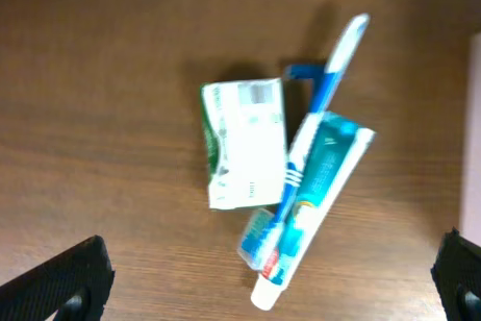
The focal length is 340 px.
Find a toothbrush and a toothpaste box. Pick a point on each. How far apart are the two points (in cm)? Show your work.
Toothbrush: at (327, 74), depth ~ 23.7 cm
Toothpaste box: at (241, 103), depth ~ 22.5 cm
Gap across the image ~ 6.3 cm
Depth gap = 23.7 - 22.5 = 1.2 cm
Distance = sqrt(gap across the image**2 + depth gap**2) = sqrt(6.3**2 + 1.2**2) = 6.4 cm
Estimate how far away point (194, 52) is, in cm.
25.5
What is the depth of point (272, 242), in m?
0.226
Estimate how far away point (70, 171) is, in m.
0.245
